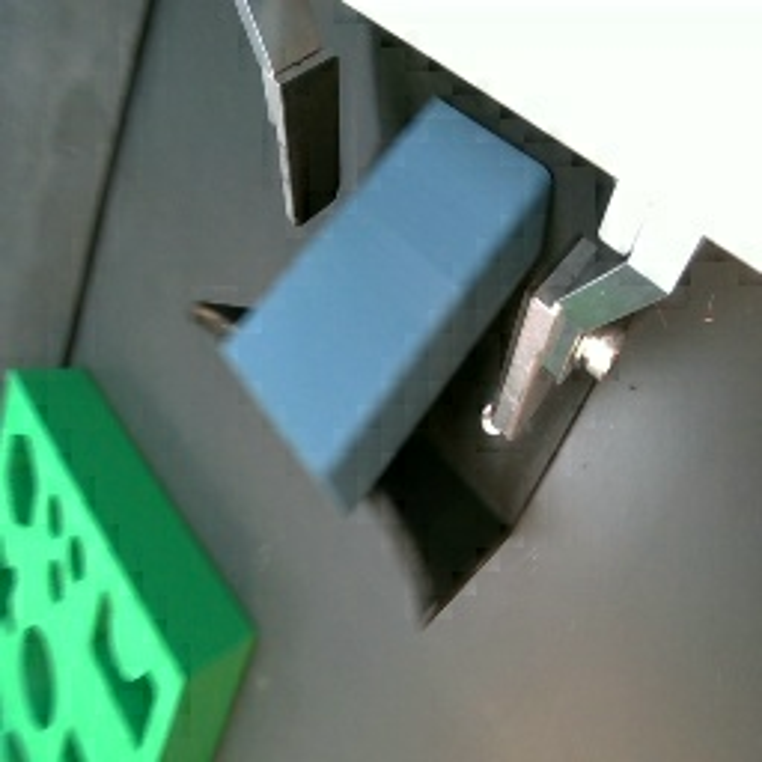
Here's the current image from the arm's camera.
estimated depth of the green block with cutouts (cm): 25.7
